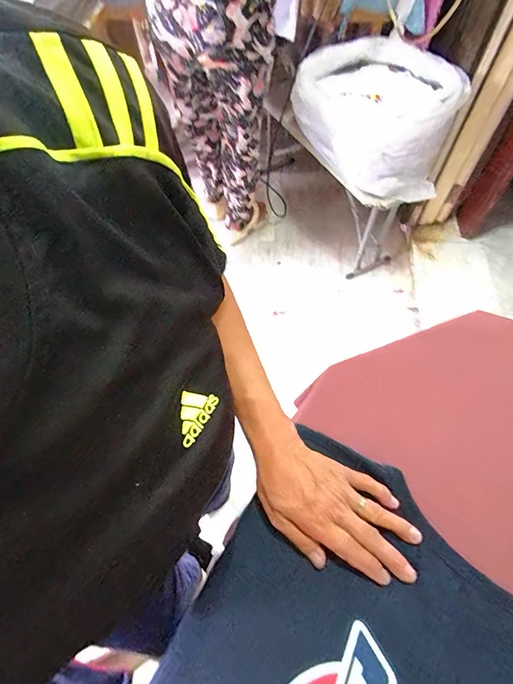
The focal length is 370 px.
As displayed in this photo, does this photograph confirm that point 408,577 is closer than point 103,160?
No

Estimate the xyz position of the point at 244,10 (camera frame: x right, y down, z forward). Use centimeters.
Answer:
(-3.0, -81.5, 91.3)

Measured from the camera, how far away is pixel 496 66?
3.917 feet

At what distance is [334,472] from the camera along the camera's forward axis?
37.7cm

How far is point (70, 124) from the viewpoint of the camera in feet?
0.482

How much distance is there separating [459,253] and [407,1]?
877 millimetres

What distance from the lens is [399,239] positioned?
167.8 cm

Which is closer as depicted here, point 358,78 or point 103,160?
point 103,160

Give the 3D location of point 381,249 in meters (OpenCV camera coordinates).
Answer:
(0.544, -0.403, 1.622)

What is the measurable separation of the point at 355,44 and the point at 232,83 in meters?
0.554

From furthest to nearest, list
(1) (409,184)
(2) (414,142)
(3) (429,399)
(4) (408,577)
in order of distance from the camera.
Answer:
(1) (409,184), (2) (414,142), (3) (429,399), (4) (408,577)

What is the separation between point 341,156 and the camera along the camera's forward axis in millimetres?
1231

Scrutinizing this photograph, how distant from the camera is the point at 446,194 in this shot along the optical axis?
1603 millimetres

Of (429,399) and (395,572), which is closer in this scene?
(395,572)

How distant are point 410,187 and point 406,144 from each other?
0.161 metres

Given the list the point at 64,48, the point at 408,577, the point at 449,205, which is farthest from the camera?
the point at 449,205

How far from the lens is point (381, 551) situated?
35.0 centimetres

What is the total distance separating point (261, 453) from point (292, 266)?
1465 mm

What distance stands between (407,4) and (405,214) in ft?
2.380

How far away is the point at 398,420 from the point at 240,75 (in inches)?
39.53

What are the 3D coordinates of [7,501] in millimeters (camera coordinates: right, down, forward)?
(-148, 95, 220)

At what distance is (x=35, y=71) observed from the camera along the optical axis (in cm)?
13.9

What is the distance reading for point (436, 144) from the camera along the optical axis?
1.166 meters
